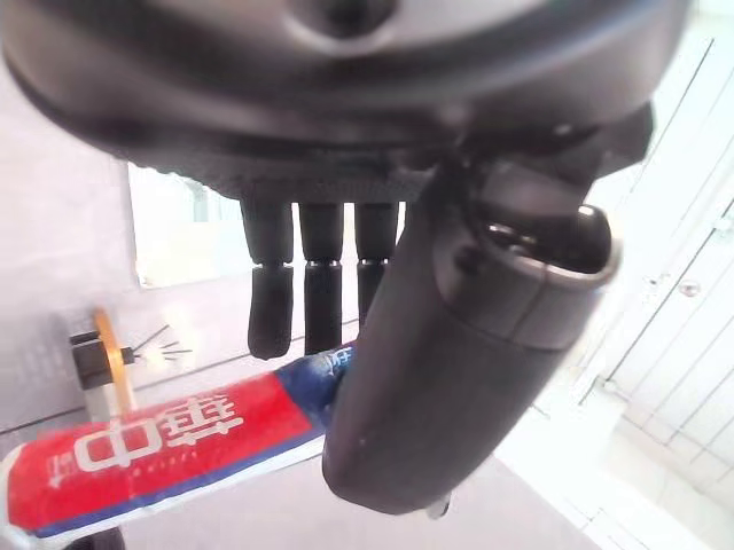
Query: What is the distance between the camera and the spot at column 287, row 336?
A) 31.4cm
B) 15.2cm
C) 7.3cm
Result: B
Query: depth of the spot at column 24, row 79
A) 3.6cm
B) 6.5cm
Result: B
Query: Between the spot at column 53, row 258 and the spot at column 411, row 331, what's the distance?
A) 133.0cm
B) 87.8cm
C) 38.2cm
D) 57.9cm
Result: D
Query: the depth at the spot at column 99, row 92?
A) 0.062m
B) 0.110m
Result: A
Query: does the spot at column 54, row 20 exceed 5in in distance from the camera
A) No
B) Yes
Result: A
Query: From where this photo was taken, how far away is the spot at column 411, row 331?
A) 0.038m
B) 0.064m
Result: B
